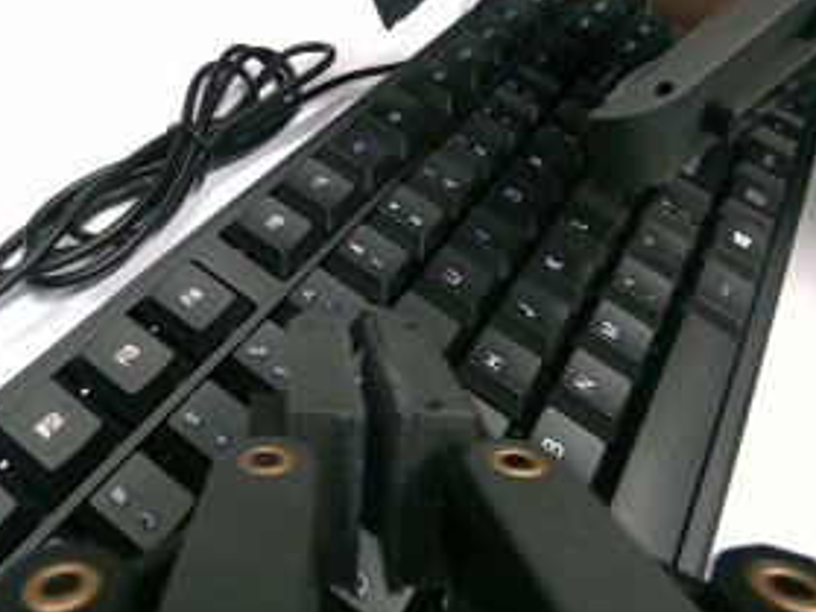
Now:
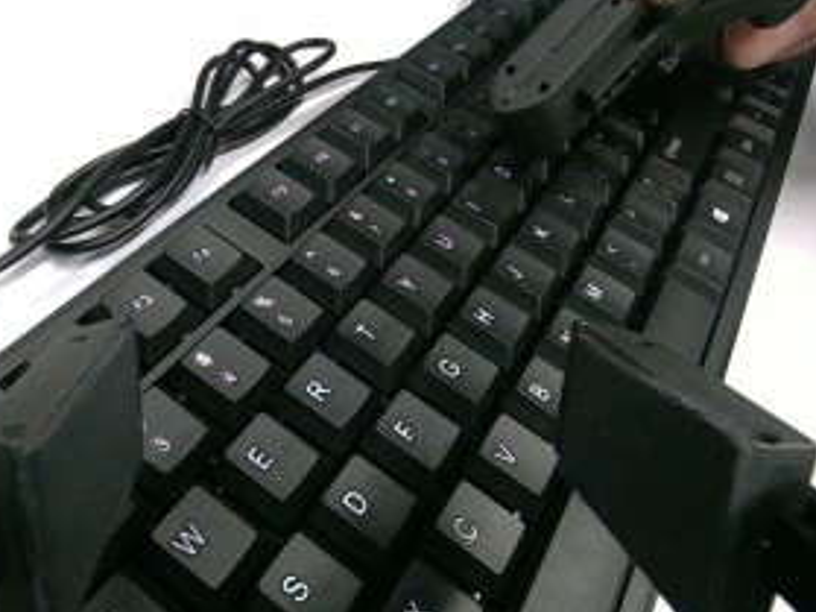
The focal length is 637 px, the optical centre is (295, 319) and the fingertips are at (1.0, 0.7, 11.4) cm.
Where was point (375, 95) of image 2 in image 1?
[378, 109]
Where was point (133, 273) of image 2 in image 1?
[117, 320]
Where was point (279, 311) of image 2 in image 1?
[274, 361]
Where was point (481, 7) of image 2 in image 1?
[489, 7]
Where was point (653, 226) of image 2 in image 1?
[672, 254]
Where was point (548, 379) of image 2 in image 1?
[562, 432]
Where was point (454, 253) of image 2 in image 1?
[462, 288]
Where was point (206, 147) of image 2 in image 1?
[197, 165]
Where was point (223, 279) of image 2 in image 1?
[214, 325]
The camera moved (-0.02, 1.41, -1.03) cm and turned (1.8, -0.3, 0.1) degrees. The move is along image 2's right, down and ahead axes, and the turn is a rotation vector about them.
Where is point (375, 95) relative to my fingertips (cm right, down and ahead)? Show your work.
Same point in image 1: (378, 109)
Lens distortion: small
With the camera's turn undone = (378, 109) rotated by (-1.8, 0.3, -0.1) degrees = (380, 131)
Shift in y = 131 - 95 = 36 px
Pixels from centre = 131 - 319 = -188 px
Depth = (focal length × move down - pixels from centre × move ahead) / shift = (637 × 1.41 - (-188) × (-1.03)) / 36 = (898.17 - 193.64) / 36 = 704.53 / 36 = 19.6 cm
Right of the camera = (x - centre x) × depth / focal length = (375 - 295) × 19.6 / 637 = 2.5 cm
Down from the camera = (y - centre y) × depth / focal length = (95 - 319) × 19.6 / 637 = -6.9 cm
From the fingertips = (right, down, depth) - fingertips = (2.5, -6.9, 19.6) - (1.0, 0.7, 11.4) = (1.5, -7.6, 8.2) cm
Would the fingertips close on that exact spot? no
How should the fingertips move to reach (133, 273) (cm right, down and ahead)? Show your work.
Same point in image 1: (117, 320)
Lens distortion: small
With the camera's turn undone = (117, 320) rotated by (-1.8, 0.3, -0.1) degrees = (121, 340)
Shift in y = 340 - 273 = 67 px
Pixels from centre = 340 - 319 = 21 px
Depth = (focal length × move down - pixels from centre × move ahead) / shift = (637 × 1.41 - 21 × (-1.03)) / 67 = (898.17 - (-21.63)) / 67 = 919.8 / 67 = 13.7 cm
Right of the camera = (x - centre x) × depth / focal length = (133 - 295) × 13.7 / 637 = -3.5 cm
Down from the camera = (y - centre y) × depth / focal length = (273 - 319) × 13.7 / 637 = -1.0 cm
From the fingertips = (right, down, depth) - fingertips = (-3.5, -1.0, 13.7) - (1.0, 0.7, 11.4) = (-4.5, -1.7, 2.3) cm
Would the fingertips close on that exact spot? no
